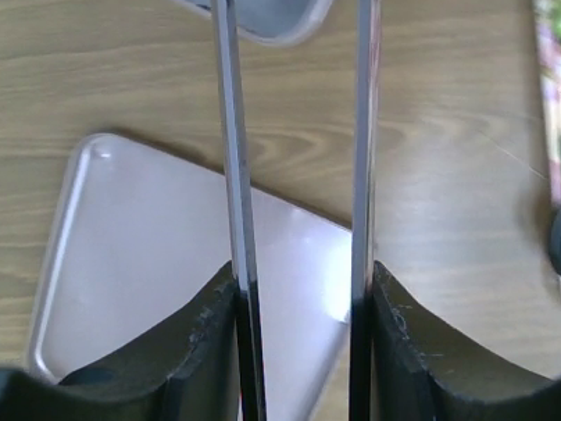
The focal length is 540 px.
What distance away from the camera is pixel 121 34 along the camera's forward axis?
30.1 cm

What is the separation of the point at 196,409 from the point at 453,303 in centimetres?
25.5

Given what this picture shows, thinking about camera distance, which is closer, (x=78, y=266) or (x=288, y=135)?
(x=288, y=135)

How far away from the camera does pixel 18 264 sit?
0.356 meters

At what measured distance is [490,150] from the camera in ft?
0.927

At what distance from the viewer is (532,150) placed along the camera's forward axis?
0.279 m

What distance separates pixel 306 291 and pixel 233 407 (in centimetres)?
20.1

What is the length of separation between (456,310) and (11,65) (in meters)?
0.293

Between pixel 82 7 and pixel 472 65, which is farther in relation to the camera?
pixel 82 7

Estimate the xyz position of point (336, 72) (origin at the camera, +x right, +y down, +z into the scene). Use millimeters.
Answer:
(30, -73, 286)

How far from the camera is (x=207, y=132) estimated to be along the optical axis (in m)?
0.308

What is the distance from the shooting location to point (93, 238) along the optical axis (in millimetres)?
339

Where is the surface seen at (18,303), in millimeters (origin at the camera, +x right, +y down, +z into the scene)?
(-171, 61, 365)

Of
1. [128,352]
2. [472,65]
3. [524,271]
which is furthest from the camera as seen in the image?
[524,271]

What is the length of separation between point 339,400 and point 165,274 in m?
0.135

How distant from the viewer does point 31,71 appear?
31.7 centimetres

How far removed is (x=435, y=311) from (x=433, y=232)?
0.049 meters

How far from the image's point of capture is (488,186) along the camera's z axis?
0.945 ft

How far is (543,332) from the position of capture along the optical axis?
30.6 cm

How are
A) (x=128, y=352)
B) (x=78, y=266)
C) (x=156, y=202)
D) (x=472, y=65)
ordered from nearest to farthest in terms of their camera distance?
(x=128, y=352) → (x=472, y=65) → (x=156, y=202) → (x=78, y=266)

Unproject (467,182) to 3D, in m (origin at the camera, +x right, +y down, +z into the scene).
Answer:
(0.102, -0.015, 0.290)

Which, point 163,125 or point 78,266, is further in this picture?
point 78,266

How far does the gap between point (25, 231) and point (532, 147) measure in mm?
304
